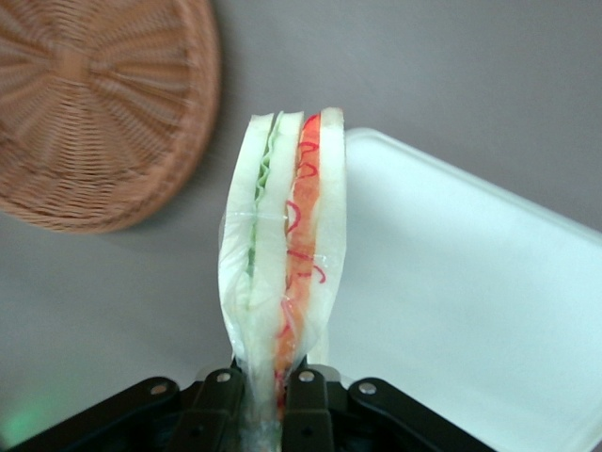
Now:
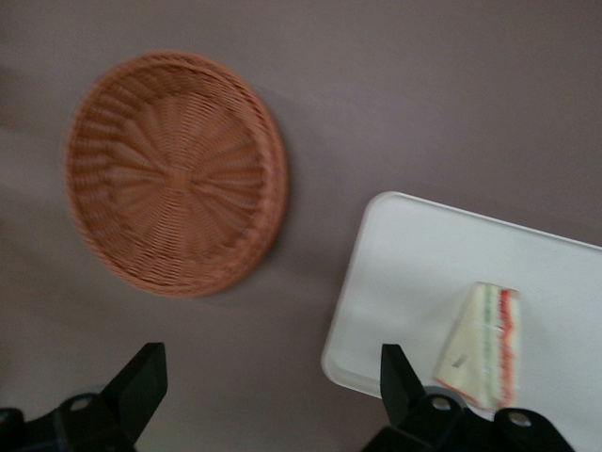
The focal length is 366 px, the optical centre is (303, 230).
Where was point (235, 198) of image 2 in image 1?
[151, 105]
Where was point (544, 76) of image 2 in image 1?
out of view
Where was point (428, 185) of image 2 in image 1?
[416, 128]
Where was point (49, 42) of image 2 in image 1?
out of view
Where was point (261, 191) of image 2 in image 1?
[186, 101]
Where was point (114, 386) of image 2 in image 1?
on the gripper
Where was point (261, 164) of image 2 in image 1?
[190, 61]
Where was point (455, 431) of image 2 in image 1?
on the gripper
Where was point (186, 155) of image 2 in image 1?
[82, 30]
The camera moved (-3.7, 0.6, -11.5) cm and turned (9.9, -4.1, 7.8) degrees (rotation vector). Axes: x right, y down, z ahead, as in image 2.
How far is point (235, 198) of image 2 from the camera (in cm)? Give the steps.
Match in image 1: (151, 105)
Lens distortion: small
Corrected for the turn = (151, 105) rotated by (-9.9, 4.1, -7.8) degrees = (176, 193)
Parallax in x = 176 − 235 = -59 px
Pixels from centre = 176 − 303 = -127 px
Depth = (focal length × move right − pixels from centre × move ahead) / parallax = (366 × (-3.7) − (-127) × (-11.5)) / (-59) = (-1354.2 − 1460.5) / (-59) = -2814.7 / (-59) = 47.7 cm
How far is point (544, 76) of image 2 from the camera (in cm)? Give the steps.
Match in image 1: out of view, so can't triangulate
Depth by eye ≈ 40.5 cm
